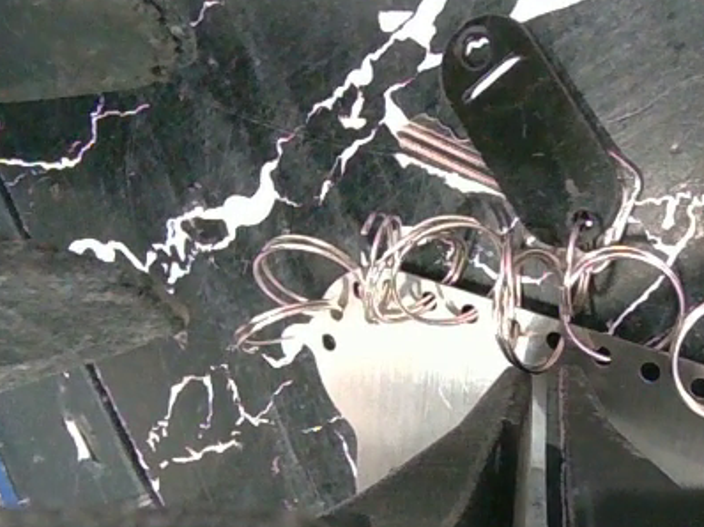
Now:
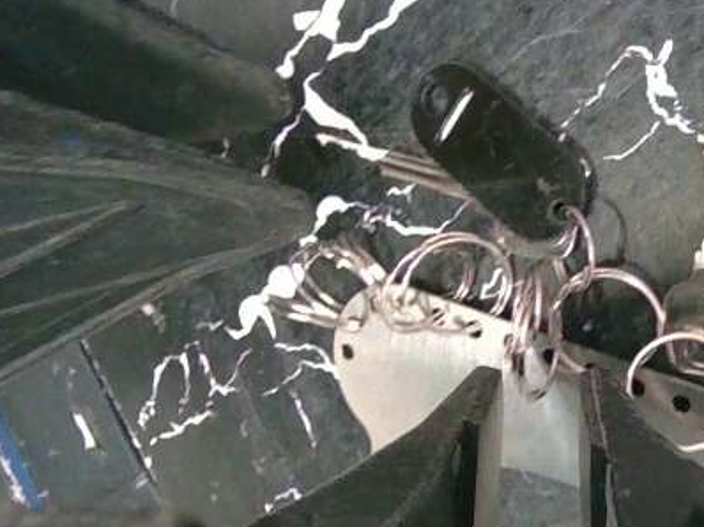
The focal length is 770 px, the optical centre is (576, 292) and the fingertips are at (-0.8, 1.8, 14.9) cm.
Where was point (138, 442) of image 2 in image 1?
[145, 463]
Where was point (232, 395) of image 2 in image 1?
[265, 427]
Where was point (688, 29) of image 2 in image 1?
out of view
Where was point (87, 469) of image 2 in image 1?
[78, 481]
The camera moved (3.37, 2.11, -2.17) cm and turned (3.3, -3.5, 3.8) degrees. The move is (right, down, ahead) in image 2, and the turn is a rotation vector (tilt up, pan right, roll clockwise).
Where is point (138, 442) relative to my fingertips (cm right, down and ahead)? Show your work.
In image 1: (145, 463)
Lens distortion: small
Without the rotation = (145, 463) rotated by (-3.3, 3.5, -3.8) degrees = (212, 530)
Disparity in y = 530 - 442 = 88 px
Pixels from centre = 530 - 292 = 238 px
Depth = (focal length * move down - pixels from centre * move ahead) / disparity = (770 * 2.11 - 238 * (-2.17)) / 88 = (1624.7 - (-516.46)) / 88 = 2141.16 / 88 = 24.3 cm
Right of the camera ≈ -14.0 cm
Down from the camera ≈ 4.8 cm
From the fingertips = (right, down, depth) - fingertips = (-14.0, 4.8, 24.3) - (-0.8, 1.8, 14.9) = (-13.2, 3.0, 9.4) cm
Is that point where the fingertips would close? no
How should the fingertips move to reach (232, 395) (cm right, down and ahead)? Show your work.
In image 1: (265, 427)
Lens distortion: small
Without the rotation = (265, 427) rotated by (-3.3, 3.5, -3.8) degrees = (326, 488)
Disparity in x = 326 - 232 = 94 px
Pixels from centre = 326 - 576 = -250 px
Depth = (focal length * move right - pixels from centre * move ahead) / disparity = (770 * 3.37 - (-250) * (-2.17)) / 94 = (2594.9 - 542.5) / 94 = 2052.4 / 94 = 21.8 cm
Right of the camera = (x - centre x) * depth / focal length = (232 - 576) * 21.8 / 770 = -9.7 cm
Down from the camera = (y - centre y) * depth / focal length = (395 - 292) * 21.8 / 770 = 2.9 cm
From the fingertips = (right, down, depth) - fingertips = (-9.7, 2.9, 21.8) - (-0.8, 1.8, 14.9) = (-8.9, 1.1, 6.9) cm
Is that point where the fingertips would close? no
